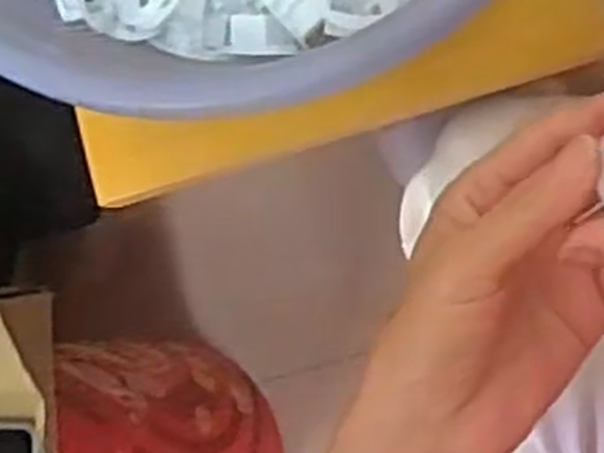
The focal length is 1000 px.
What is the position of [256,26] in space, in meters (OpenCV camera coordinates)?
(-0.016, -0.076, 0.390)

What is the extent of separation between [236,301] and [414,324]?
692 millimetres

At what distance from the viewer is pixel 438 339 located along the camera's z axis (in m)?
0.294

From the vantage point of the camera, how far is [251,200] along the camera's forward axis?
0.928m

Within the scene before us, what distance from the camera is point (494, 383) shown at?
303 millimetres

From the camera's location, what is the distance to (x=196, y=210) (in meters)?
0.941

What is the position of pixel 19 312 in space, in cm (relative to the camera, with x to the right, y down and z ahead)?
(-15.0, 4.7, 57.6)

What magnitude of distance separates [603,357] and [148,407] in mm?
438

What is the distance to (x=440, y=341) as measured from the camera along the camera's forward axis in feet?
0.963

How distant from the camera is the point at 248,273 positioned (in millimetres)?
962

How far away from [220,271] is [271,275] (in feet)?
0.158

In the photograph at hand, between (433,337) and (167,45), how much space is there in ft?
0.581

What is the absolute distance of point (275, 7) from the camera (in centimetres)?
38.5

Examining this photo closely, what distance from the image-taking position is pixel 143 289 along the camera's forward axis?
1057mm

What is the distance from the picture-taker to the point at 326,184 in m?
0.904

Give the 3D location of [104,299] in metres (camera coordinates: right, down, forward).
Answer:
(-0.191, 0.073, 1.039)

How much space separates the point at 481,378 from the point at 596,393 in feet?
0.452
